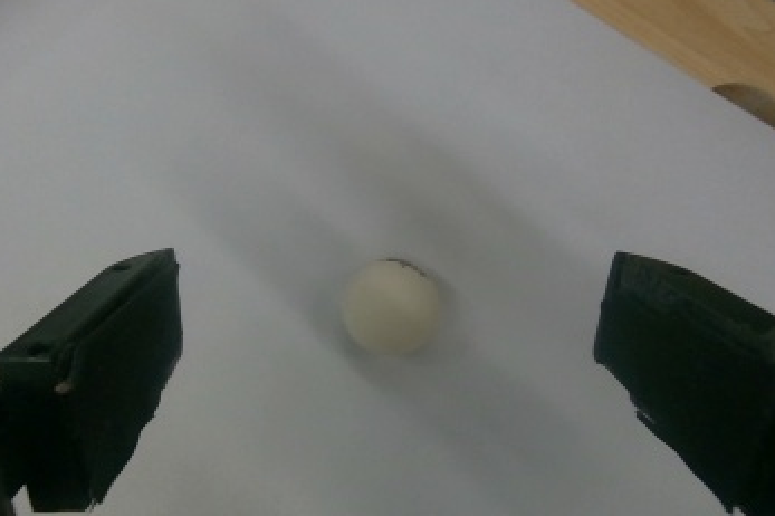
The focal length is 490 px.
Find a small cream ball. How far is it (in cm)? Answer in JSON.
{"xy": [391, 309], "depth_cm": 18.6}
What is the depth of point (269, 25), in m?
0.261
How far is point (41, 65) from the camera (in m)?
0.256
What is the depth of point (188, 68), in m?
0.255
